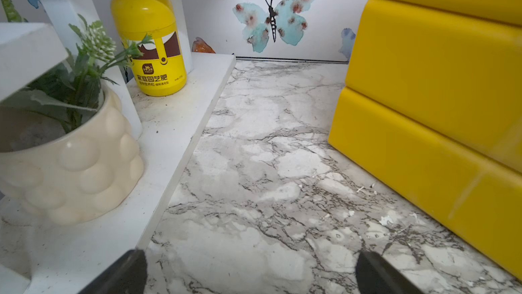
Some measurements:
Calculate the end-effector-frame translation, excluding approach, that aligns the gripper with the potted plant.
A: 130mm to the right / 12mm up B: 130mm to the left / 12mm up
B

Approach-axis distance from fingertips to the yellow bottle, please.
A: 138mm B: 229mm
B

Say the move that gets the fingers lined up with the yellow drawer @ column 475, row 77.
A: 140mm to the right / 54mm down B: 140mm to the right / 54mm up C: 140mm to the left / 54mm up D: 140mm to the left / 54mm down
B

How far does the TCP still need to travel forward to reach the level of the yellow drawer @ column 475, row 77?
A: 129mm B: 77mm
B

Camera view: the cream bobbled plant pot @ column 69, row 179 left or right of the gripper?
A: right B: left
B

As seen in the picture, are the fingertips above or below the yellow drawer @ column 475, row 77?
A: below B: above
A

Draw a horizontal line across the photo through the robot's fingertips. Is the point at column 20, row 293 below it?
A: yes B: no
A

